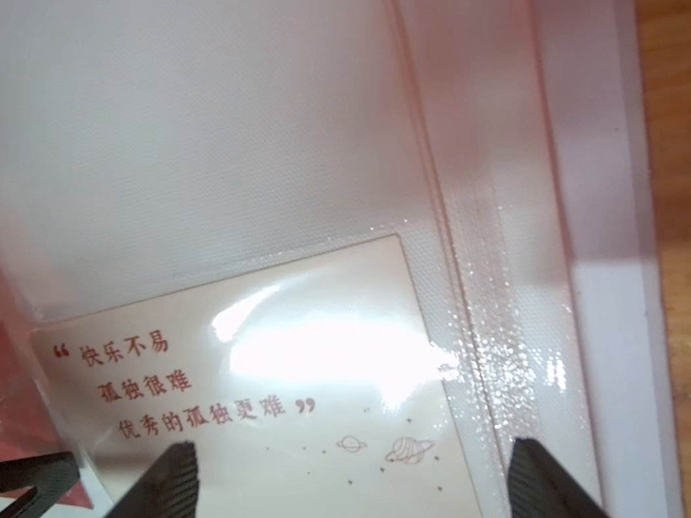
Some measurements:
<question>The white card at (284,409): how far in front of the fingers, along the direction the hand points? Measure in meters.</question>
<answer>0.052 m</answer>
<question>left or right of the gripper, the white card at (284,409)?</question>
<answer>Left</answer>
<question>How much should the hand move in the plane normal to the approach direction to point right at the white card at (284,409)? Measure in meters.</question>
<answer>0.027 m to the left and 0.042 m down</answer>
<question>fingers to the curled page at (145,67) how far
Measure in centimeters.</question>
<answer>11.7 cm</answer>
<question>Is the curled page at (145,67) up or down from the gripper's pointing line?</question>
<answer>Up</answer>
